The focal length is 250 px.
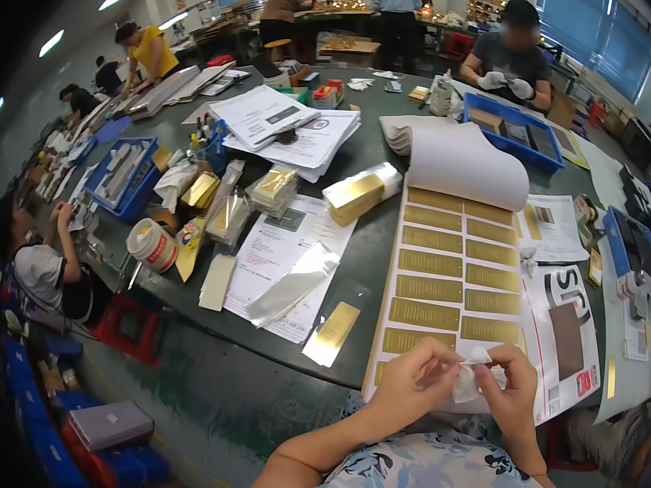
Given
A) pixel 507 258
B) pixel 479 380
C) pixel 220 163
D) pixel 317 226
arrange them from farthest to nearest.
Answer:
1. pixel 220 163
2. pixel 317 226
3. pixel 507 258
4. pixel 479 380

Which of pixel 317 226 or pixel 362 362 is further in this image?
pixel 317 226

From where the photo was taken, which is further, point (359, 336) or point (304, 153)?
point (304, 153)

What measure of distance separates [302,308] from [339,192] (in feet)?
0.758

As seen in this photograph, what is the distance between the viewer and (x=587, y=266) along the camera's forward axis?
0.365m

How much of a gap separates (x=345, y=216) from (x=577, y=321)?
582 millimetres

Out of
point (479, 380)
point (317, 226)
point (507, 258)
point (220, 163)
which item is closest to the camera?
point (479, 380)

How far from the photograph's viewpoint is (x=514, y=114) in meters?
0.610

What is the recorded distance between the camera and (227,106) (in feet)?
2.102

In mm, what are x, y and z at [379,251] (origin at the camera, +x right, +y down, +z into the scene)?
(103, 15, 469)

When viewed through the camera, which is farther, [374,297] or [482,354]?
[374,297]

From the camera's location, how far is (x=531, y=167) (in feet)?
1.668

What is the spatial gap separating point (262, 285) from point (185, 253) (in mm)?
229

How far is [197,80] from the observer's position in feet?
3.288

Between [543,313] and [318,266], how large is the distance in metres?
0.481

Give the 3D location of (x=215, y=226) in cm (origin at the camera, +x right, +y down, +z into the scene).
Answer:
(-22.9, -3.6, 48.3)

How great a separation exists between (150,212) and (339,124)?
535 millimetres

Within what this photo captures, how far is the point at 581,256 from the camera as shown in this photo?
37.5 centimetres

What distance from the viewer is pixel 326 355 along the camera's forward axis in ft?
1.282

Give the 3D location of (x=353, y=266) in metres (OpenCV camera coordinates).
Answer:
(0.052, 0.042, 0.461)

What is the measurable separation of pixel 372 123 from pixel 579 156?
2.809ft

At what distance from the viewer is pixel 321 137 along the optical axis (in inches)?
21.76

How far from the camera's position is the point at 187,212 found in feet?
1.888
